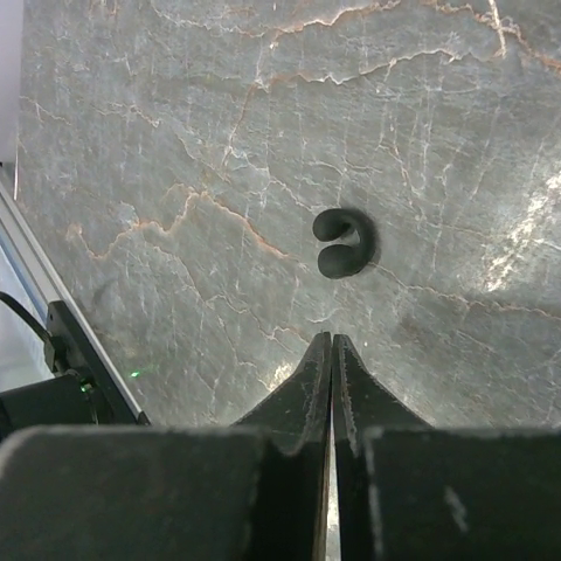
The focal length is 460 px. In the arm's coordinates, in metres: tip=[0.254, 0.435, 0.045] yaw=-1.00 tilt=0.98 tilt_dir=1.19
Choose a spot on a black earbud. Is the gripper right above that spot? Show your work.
Black earbud: at (344, 243)
Going straight down, the gripper lands at: (387, 328)
Error right in the image ≈ -0.020 m
Error up in the image ≈ 0.030 m
Image right, in the arm's axes = (cos(yaw), sin(yaw)) = (cos(-1.00), sin(-1.00)) = (0.540, -0.841)
Image up, in the arm's axes = (-sin(yaw), cos(yaw)) = (0.841, 0.540)
Move = error right × image right + error up × image up = -0.020 × (0.540, -0.841) + 0.030 × (0.841, 0.540) = (0.014, 0.033) m
Target = tip + move = (0.254, 0.435) + (0.014, 0.033) = (0.268, 0.468) m
Length of the move = √(0.014² + 0.033²) = 0.036 m
Lined up (within 0.02 m)? 0.036 ≥ 0.02, so no
